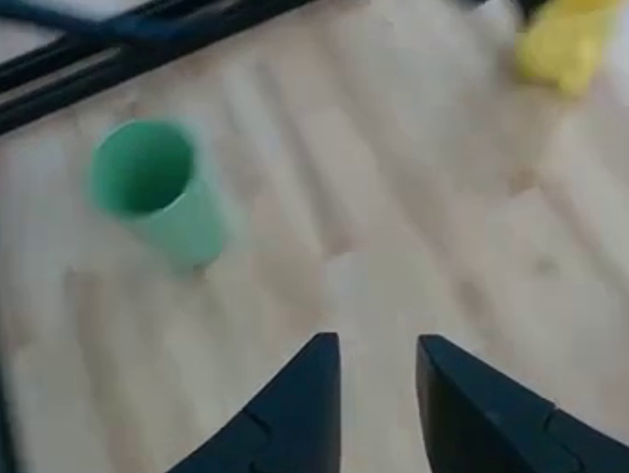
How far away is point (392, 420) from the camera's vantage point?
45.0 cm

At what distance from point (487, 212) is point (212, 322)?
254mm

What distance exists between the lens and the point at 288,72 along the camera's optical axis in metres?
0.610

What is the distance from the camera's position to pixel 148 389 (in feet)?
1.611

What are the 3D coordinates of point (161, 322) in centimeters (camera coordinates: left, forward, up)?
(13.2, 51.6, -7.4)

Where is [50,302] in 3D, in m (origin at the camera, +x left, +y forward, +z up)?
(0.238, 0.541, -0.059)

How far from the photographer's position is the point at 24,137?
2.062 ft

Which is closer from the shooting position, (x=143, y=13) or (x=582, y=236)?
(x=582, y=236)

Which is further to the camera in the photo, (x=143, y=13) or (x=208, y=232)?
(x=143, y=13)

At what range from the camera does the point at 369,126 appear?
1.857 feet

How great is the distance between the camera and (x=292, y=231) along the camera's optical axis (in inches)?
20.96

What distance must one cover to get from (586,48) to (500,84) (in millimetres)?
85

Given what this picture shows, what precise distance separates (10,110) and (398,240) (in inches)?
16.79

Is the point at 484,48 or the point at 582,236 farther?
the point at 484,48

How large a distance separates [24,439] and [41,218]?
0.208 meters

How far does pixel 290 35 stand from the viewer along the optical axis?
629 mm

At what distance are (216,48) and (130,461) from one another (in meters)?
0.415

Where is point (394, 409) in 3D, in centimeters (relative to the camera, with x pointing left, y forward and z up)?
(-6.2, 45.2, -13.4)

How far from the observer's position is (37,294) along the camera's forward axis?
1.792ft

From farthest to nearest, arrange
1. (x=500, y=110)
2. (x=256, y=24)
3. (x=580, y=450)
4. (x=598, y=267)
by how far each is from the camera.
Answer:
1. (x=256, y=24)
2. (x=500, y=110)
3. (x=598, y=267)
4. (x=580, y=450)

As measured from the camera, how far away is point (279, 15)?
25.35 inches

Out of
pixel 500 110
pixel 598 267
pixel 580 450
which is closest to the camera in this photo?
pixel 580 450

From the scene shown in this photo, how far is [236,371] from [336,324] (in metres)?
0.091
